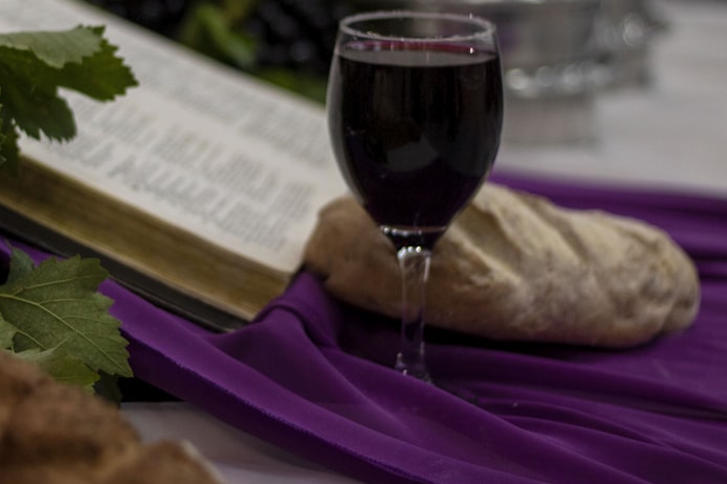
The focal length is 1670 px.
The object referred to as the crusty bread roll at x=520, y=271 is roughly 171 millimetres long.
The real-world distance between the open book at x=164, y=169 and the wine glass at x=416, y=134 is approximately 160 millimetres.
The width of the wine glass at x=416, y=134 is 68 millimetres.
